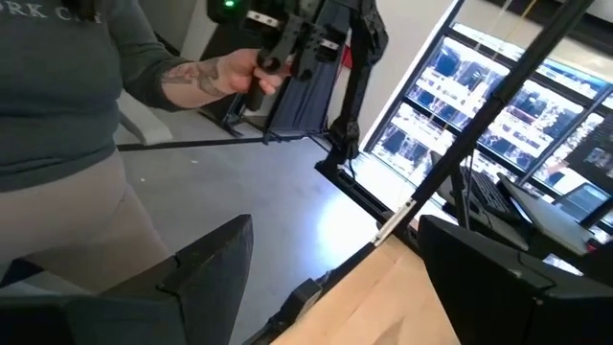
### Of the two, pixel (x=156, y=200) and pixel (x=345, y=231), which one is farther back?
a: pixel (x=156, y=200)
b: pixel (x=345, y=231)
b

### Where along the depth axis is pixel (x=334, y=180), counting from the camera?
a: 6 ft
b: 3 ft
b

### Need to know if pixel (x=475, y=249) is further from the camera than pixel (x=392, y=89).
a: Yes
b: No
b

